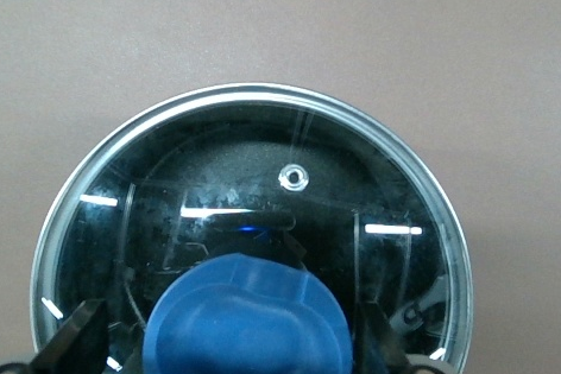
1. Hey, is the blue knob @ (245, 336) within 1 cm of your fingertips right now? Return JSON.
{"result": false}
